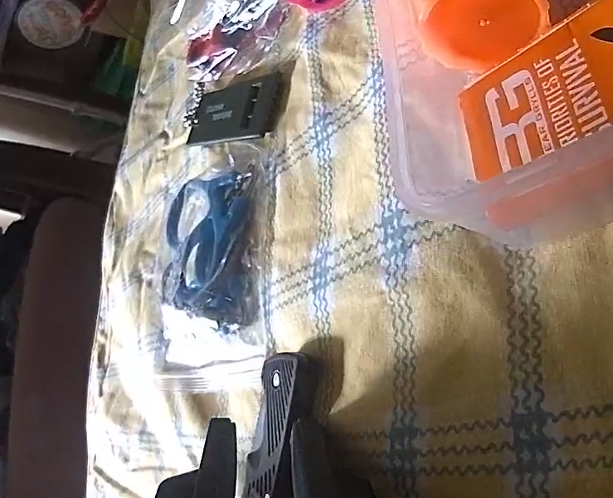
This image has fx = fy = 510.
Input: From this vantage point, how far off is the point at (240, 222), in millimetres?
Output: 185
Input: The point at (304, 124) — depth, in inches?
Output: 6.5
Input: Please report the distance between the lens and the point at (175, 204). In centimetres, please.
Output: 22.0
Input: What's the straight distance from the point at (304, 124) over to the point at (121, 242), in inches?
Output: 8.4
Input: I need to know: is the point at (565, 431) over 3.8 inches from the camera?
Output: No.
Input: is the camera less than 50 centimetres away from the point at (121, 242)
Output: Yes.
